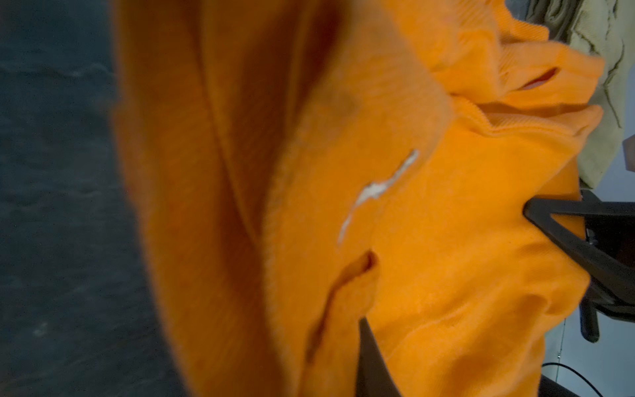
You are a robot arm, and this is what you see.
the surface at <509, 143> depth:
0.129 m
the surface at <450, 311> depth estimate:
0.133 m
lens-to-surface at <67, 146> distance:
0.061 m
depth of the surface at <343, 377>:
0.062 m
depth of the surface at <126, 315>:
0.073 m
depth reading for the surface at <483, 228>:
0.140 m
